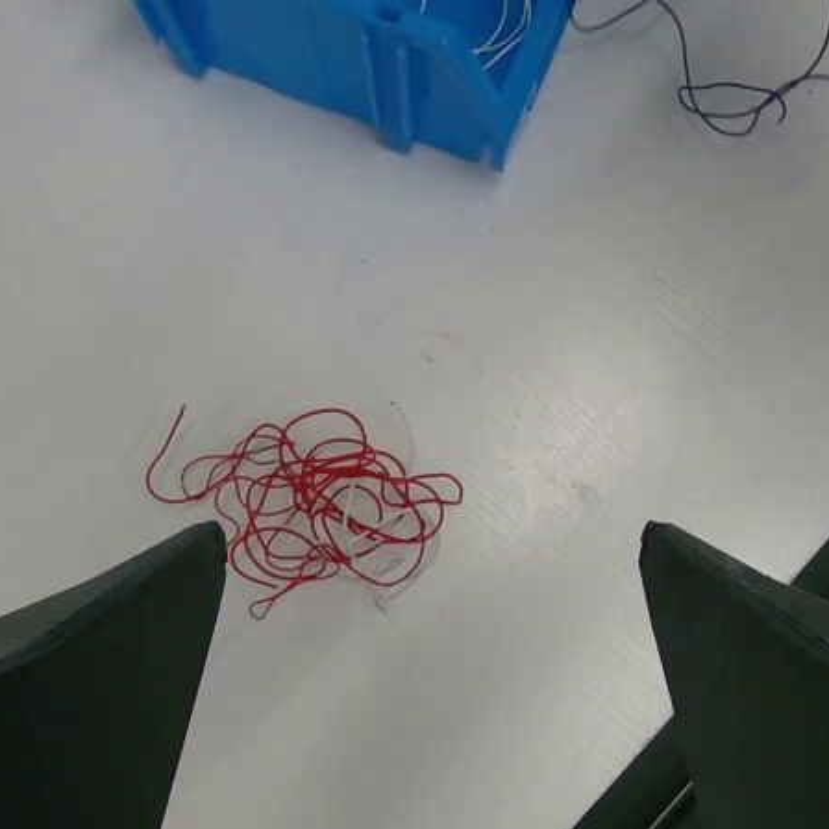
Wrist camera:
Is the blue divided bin located at (395, 65) left or right of the gripper, and by how much? 0.8 inches to the left
In gripper-forward terms, how far away is the blue divided bin located at (395, 65) from the tips? 11.1 inches
